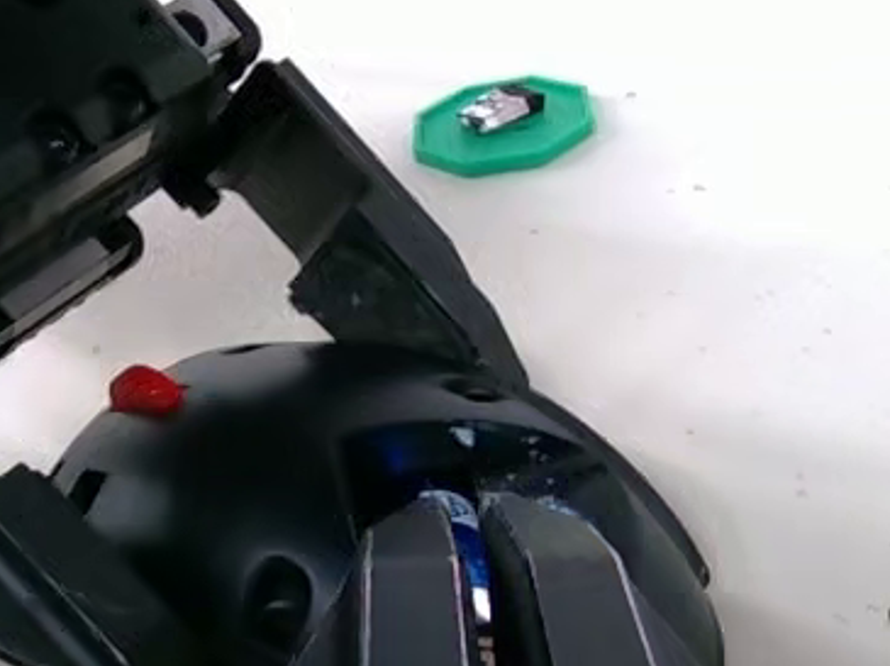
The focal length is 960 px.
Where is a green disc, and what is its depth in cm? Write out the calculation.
Pixel: (447, 145)
Opposite edges: (415, 139), (593, 112)
Span in pixels = sqrt((593 - 415)^2 + (139 - 112)^2) = 180 px
Physical span ≈ 4.4 cm
Distance from the camera = focal length * physical span / span in pixels = 960 * 4.4 / 180 = 23.5 cm
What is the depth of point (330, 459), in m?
0.114
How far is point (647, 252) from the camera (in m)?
0.188
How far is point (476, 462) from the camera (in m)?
0.117
